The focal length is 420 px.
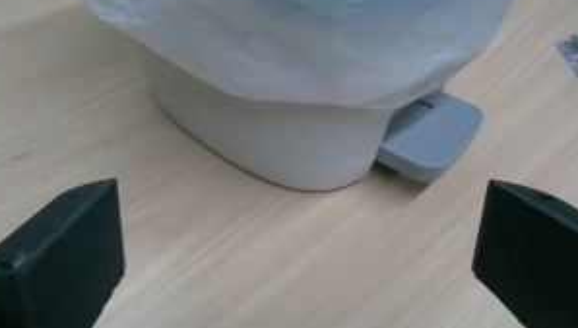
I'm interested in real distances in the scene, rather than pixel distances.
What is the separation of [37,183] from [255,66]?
5.79 inches

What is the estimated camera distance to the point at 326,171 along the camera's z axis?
0.738 feet

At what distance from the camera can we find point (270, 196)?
0.23m

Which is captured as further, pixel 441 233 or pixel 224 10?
pixel 441 233

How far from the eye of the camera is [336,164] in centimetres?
22.2

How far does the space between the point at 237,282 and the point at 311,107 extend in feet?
0.29

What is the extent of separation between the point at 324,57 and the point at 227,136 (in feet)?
0.28

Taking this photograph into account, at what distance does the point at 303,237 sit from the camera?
0.22m

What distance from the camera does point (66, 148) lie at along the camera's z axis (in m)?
0.25

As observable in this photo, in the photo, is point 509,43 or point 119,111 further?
point 509,43

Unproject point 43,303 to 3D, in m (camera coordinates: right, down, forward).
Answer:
(-0.039, 0.022, 0.064)

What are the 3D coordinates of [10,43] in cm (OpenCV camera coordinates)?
(-22.2, -9.6, 32.2)

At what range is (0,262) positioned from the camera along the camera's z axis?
0.06 metres

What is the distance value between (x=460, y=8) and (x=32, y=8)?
14.30 inches

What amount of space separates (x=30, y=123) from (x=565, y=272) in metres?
0.28

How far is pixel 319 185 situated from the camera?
233mm

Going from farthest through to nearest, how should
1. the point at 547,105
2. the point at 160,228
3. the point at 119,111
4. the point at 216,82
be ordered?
1. the point at 547,105
2. the point at 119,111
3. the point at 160,228
4. the point at 216,82

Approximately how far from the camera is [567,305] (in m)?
0.08

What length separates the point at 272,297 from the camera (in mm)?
194

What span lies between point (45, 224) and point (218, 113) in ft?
0.51

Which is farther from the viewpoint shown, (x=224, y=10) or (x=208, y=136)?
(x=208, y=136)

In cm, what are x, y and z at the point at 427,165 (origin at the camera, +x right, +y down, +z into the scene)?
(7.0, 0.1, 22.0)

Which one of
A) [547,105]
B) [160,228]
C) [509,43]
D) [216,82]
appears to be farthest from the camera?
[509,43]
